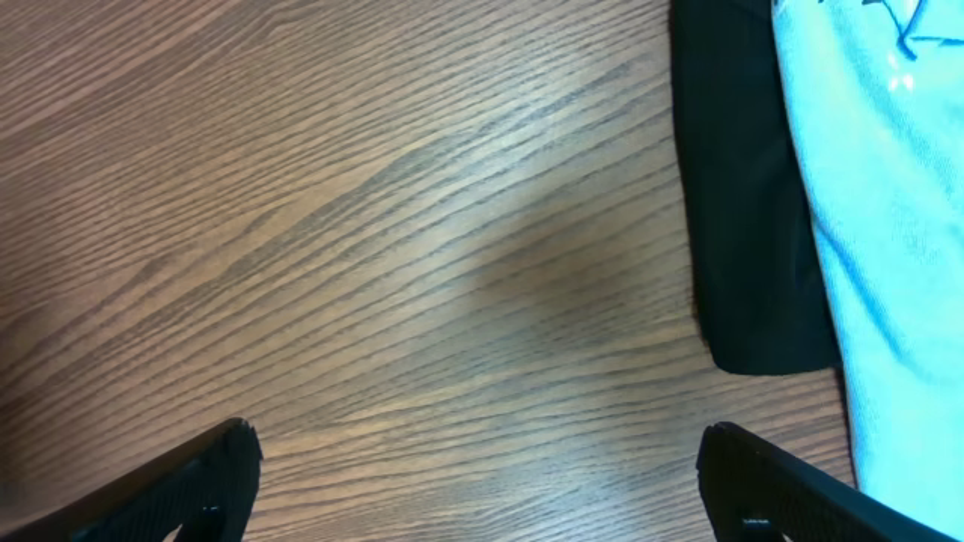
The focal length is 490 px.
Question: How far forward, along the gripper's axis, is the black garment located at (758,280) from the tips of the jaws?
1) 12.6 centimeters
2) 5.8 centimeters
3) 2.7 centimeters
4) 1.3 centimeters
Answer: 1

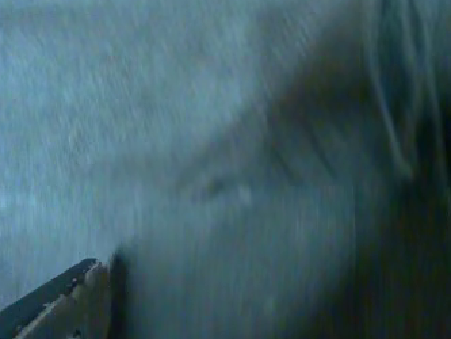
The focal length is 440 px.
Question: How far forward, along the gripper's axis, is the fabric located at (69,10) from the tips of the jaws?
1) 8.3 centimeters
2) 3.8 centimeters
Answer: 2

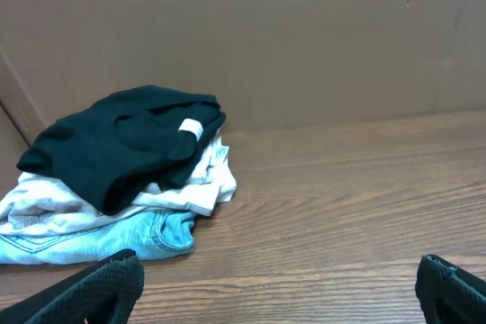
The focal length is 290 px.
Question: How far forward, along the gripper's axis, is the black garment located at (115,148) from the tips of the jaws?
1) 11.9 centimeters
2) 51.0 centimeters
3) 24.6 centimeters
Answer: 3

